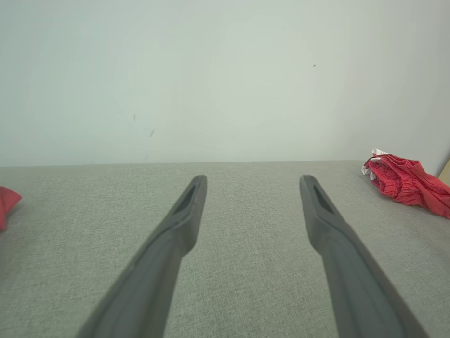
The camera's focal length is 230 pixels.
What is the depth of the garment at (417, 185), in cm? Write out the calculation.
Real size ≈ 7.0 cm
Endpoints: (411, 205), (423, 168)
Apparent size = sqrt((423 - 411)^2 + (205 - 168)^2) = 39 px
Distance from the camera = focal length * real size / apparent size = 230 * 7.0 / 39 = 41.3 cm
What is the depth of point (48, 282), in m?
0.19
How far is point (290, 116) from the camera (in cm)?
62.6
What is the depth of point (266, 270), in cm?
24.2
